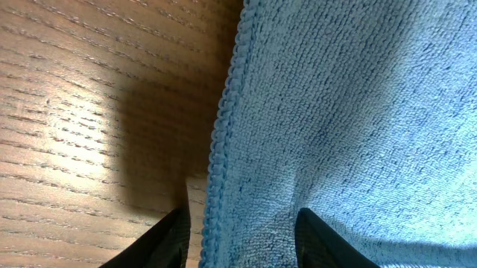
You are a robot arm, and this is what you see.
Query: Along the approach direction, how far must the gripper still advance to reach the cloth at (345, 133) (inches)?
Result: 0.5 inches
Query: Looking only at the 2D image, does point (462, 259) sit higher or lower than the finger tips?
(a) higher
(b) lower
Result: b
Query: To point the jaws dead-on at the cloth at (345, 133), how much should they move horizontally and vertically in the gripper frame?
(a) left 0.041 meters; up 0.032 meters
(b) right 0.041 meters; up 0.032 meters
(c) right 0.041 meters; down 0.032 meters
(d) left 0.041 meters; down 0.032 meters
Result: b
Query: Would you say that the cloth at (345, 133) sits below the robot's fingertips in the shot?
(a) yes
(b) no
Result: b
